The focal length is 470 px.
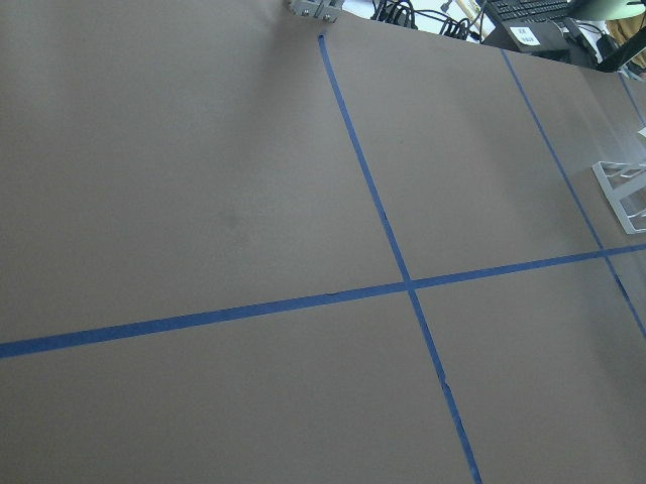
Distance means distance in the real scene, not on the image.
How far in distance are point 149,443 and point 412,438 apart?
225 mm

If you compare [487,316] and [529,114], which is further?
[529,114]

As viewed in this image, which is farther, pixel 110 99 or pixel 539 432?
pixel 539 432

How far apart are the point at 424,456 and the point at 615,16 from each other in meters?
1.144

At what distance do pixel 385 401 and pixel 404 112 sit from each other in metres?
0.378

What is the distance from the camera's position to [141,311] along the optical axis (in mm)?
360

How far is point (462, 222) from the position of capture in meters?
0.583

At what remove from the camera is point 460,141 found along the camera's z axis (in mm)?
655

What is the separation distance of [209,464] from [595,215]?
682mm

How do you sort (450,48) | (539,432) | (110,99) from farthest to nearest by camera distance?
1. (450,48)
2. (539,432)
3. (110,99)

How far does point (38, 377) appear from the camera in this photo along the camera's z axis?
311 mm

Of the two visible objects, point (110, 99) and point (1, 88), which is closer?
point (1, 88)

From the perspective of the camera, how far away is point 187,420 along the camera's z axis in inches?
13.47

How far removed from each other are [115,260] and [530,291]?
477 mm

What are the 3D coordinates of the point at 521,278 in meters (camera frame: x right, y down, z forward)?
(0.248, 0.043, 0.588)

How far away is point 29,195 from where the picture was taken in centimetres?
35.8

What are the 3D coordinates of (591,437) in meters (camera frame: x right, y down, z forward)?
(0.303, 0.217, 0.527)

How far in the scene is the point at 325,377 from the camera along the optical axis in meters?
0.408

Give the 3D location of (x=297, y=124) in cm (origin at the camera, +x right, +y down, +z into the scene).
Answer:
(-2.9, -13.4, 52.2)

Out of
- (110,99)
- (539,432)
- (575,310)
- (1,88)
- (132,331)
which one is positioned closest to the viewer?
(132,331)

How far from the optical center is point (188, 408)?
0.346 metres

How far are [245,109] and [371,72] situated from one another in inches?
8.46

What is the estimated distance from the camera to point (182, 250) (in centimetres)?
39.6
